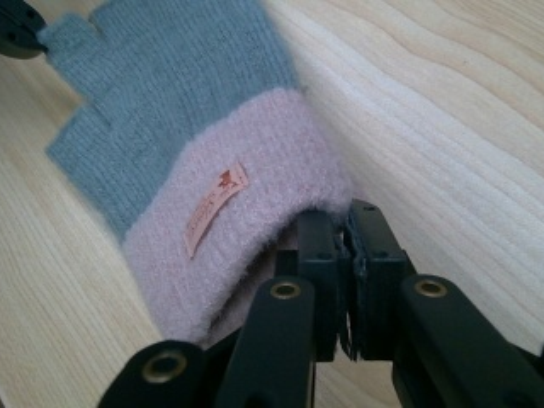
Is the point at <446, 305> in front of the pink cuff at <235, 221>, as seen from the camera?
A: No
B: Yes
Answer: B
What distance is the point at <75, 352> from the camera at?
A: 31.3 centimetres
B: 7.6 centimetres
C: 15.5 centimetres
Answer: C
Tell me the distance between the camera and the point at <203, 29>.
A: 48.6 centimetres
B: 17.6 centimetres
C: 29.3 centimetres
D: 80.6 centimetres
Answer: B
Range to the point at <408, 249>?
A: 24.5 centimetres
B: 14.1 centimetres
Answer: B
